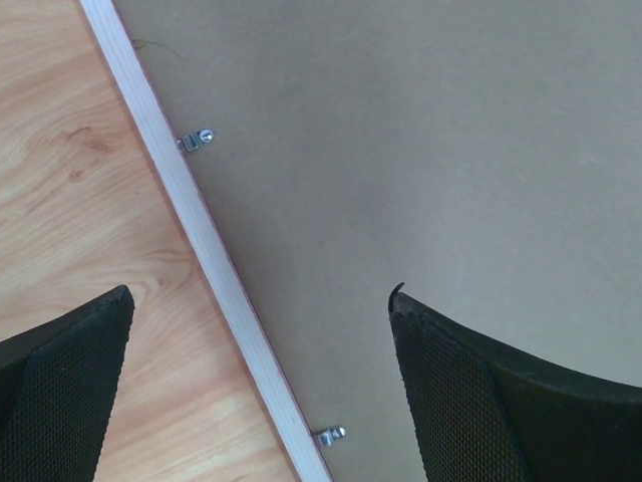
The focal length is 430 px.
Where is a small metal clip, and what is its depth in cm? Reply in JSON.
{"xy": [193, 141], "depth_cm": 22.2}
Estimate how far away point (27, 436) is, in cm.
8.4
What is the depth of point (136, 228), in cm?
23.7
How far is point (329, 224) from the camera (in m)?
0.226
